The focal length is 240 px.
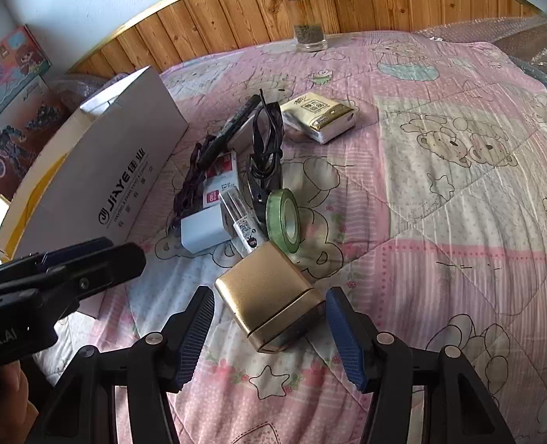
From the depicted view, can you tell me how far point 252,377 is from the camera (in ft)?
0.468

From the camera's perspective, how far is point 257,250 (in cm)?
14.6

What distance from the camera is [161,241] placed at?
23.2 centimetres

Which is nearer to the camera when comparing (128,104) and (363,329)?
(363,329)

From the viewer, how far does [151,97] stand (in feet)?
0.844

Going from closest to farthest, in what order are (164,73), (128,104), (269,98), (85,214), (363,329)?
(363,329), (85,214), (128,104), (269,98), (164,73)

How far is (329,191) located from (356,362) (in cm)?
16.1

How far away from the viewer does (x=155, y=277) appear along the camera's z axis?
0.687 ft

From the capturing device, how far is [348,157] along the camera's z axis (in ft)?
0.740

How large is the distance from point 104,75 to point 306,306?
0.981 m

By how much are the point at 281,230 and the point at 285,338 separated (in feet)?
0.225

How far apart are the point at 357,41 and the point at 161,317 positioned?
1.938ft

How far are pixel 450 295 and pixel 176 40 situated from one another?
2.628 ft

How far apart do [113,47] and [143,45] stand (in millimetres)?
124

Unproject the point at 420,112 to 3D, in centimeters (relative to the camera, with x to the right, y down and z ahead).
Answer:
(18.0, -13.5, 23.8)

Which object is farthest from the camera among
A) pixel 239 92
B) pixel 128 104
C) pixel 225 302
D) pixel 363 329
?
pixel 239 92

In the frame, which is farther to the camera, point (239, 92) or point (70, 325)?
point (239, 92)

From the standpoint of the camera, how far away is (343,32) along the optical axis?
45.1cm

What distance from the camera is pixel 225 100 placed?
14.25 inches

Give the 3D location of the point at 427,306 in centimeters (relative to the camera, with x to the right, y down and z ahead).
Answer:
(10.7, 5.8, 13.7)

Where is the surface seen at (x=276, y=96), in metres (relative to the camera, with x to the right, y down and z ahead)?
(0.005, -0.187, 0.326)

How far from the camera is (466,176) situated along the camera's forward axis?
0.178 m

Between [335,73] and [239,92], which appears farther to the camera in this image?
[239,92]
